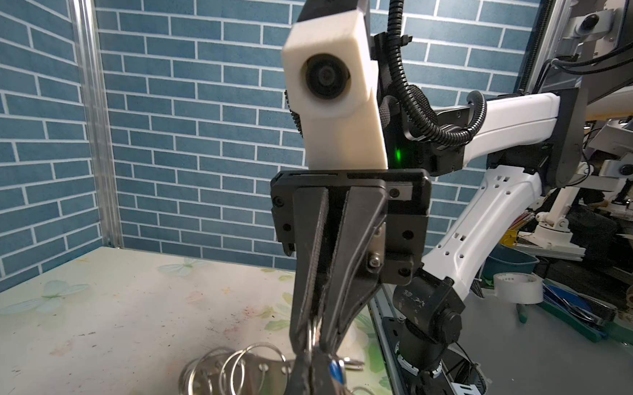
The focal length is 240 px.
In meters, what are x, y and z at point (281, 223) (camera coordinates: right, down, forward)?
(-0.022, 0.016, 0.146)

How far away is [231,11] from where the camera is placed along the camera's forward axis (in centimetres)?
57.4

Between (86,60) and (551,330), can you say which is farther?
(86,60)

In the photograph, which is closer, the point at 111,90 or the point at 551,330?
the point at 551,330

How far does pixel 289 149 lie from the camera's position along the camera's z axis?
629 millimetres

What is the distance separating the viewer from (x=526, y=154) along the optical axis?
343 millimetres

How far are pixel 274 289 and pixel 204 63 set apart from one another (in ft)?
1.717

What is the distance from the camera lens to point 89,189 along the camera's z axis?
61.8cm

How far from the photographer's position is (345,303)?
0.108m

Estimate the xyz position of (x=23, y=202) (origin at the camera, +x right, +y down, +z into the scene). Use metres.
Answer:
(-0.596, 0.007, 0.473)

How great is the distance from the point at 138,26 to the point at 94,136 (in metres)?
0.273

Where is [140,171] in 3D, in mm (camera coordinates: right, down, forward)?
(-480, -65, 655)

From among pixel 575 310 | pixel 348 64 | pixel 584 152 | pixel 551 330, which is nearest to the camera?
pixel 348 64

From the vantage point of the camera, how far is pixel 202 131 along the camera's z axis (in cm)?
63.0

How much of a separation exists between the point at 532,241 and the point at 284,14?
1.219m

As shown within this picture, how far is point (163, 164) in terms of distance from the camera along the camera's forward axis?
2.132ft

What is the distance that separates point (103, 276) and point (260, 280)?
339 mm

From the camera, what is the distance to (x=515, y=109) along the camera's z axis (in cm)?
28.9

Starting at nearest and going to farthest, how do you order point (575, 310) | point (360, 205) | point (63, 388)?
point (360, 205), point (63, 388), point (575, 310)

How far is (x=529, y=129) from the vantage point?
305mm

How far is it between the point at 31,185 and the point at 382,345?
0.764 meters

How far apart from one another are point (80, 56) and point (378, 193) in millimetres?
800
